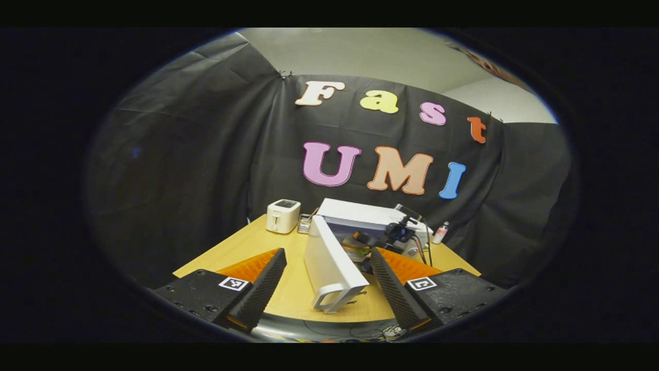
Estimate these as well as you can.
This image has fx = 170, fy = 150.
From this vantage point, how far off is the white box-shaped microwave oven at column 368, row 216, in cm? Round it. 66 cm
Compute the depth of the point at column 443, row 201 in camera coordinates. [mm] 834 mm
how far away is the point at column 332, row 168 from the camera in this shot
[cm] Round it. 89 cm
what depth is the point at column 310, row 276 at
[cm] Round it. 47 cm
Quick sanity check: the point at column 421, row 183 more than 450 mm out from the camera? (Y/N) Y
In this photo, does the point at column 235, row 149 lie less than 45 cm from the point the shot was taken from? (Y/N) N
